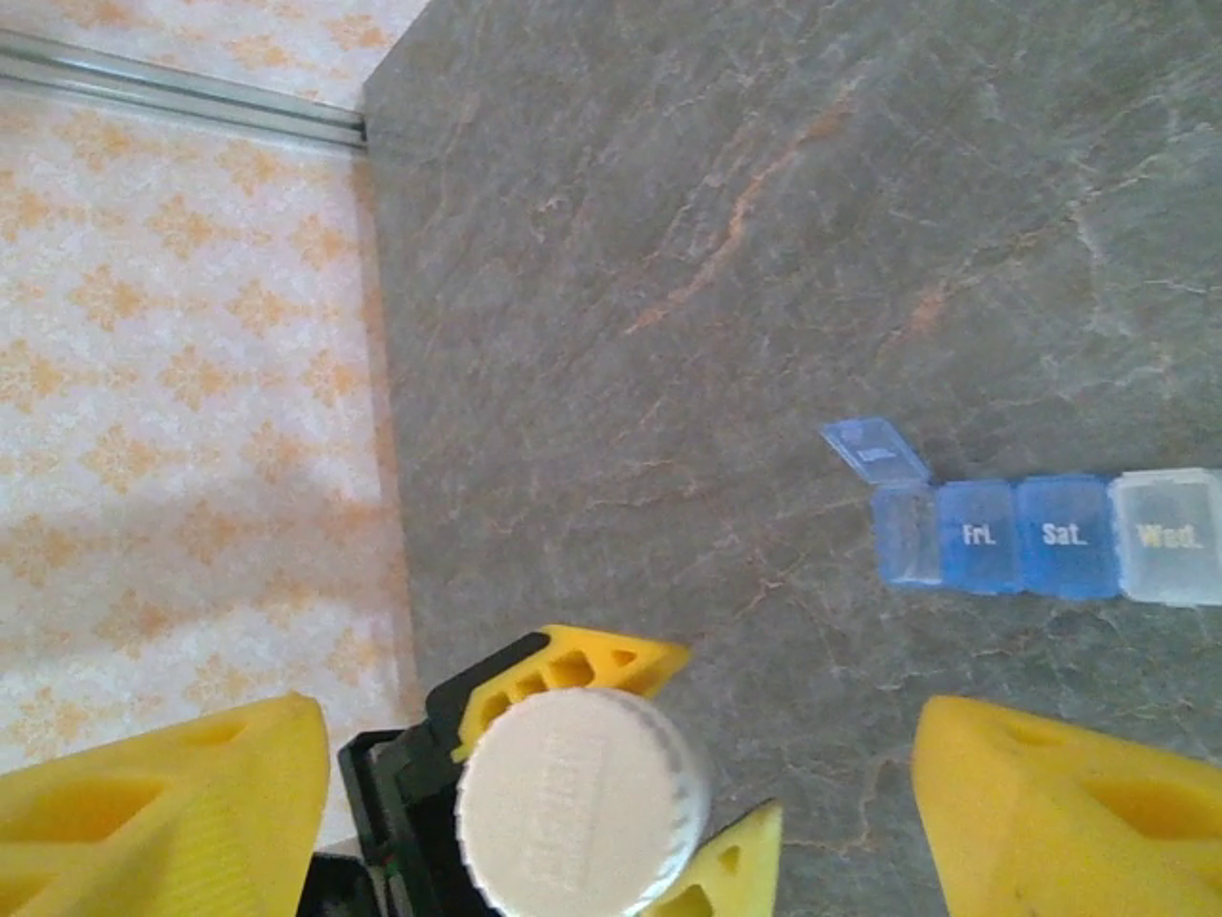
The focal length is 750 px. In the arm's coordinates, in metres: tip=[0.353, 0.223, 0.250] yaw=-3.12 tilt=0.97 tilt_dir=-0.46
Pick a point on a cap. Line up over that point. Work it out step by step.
Cap: at (579, 803)
Going straight down, the gripper lands at: (1174, 545)
Error right in the image ≈ -0.032 m
Error up in the image ≈ -0.028 m
Image right, in the arm's axes = (cos(yaw), sin(yaw)) = (cos(-3.12), sin(-3.12)) = (-1.000, -0.022)
Image up, in the arm's axes = (-sin(yaw), cos(yaw)) = (0.022, -1.000)
Move = error right × image right + error up × image up = -0.032 × (-1.000, -0.022) + (-0.028) × (0.022, -1.000) = (0.031, 0.029) m
New position = tip + move = (0.353, 0.223) + (0.031, 0.029) = (0.384, 0.252) m
Length of the move = √(0.031² + 0.029²) = 0.042 m
Already lined up (within 0.02 m)? 0.042 ≥ 0.02, so no
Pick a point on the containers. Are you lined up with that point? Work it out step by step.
Containers: at (1041, 535)
Going straight down, the gripper lands at: (1174, 545)
Error right in the image ≈ -0.037 m
Error up in the image ≈ -0.002 m
Image right, in the arm's axes = (cos(yaw), sin(yaw)) = (cos(-3.12), sin(-3.12)) = (-1.000, -0.022)
Image up, in the arm's axes = (-sin(yaw), cos(yaw)) = (0.022, -1.000)
Move = error right × image right + error up × image up = -0.037 × (-1.000, -0.022) + (-0.002) × (0.022, -1.000) = (0.037, 0.003) m
New position = tip + move = (0.353, 0.223) + (0.037, 0.003) = (0.390, 0.226) m
Length of the move = √(0.037² + 0.003²) = 0.037 m
Lined up (within 0.02 m)? 0.037 ≥ 0.02, so no
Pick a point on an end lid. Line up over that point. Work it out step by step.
End lid: at (873, 449)
Going straight down, the gripper lands at: (1174, 545)
Error right in the image ≈ -0.089 m
Error up in the image ≈ 0.025 m
Image right, in the arm's axes = (cos(yaw), sin(yaw)) = (cos(-3.12), sin(-3.12)) = (-1.000, -0.022)
Image up, in the arm's axes = (-sin(yaw), cos(yaw)) = (0.022, -1.000)
Move = error right × image right + error up × image up = -0.089 × (-1.000, -0.022) + 0.025 × (0.022, -1.000) = (0.090, -0.023) m
New position = tip + move = (0.353, 0.223) + (0.090, -0.023) = (0.443, 0.200) m
Length of the move = √(0.090² + (-0.023)²) = 0.093 m
Already lined up (within 0.02 m)? 0.093 ≥ 0.02, so no
